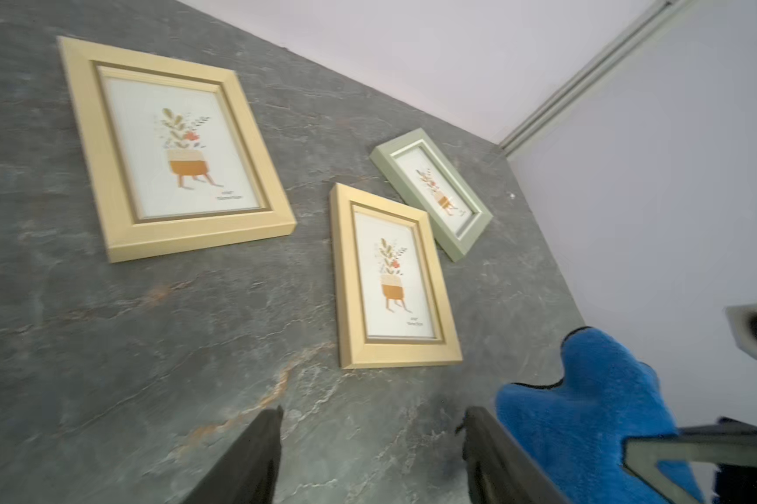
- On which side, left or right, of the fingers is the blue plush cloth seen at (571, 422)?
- Right.
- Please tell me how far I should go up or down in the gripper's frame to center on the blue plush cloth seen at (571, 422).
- 3.2 inches down.
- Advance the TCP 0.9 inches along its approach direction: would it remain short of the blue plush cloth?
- Yes.
